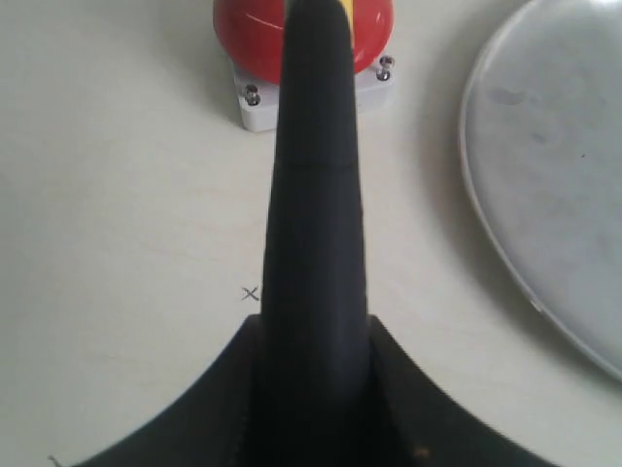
> Which is closest to the camera between the handle seen at 317,194 and the button seen at 243,40?
the handle
> Which is closest to the camera between point 102,156 and point 168,394?
point 168,394
> Which is closest to the camera between the plate seen at 555,175 and point 153,55?
the plate seen at 555,175
> Q: distance between the handle seen at 317,194 and the plate seen at 555,175? In millimeters, please.
around 190 millimetres
> How far into the scene is the small pen cross seen at 251,293, counting from the camera? In millimeters, please.
around 231 millimetres
> How far away from the viewer does point 247,42 sit? In millimeters, please.
around 222 millimetres
> The button seen at 243,40 is how far from the small pen cross seen at 251,293? In millimeters, please.
around 119 millimetres
> depth from camera for point 547,233
In millimeters, please.
around 228 millimetres
